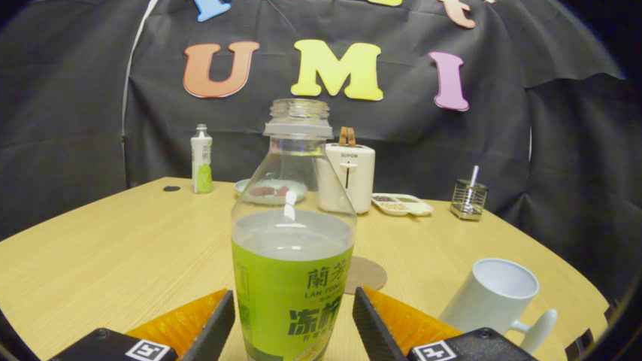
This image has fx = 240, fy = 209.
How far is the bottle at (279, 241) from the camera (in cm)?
11.3
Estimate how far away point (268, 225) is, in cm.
10.6
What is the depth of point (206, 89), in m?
0.776
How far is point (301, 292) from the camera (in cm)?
10.4
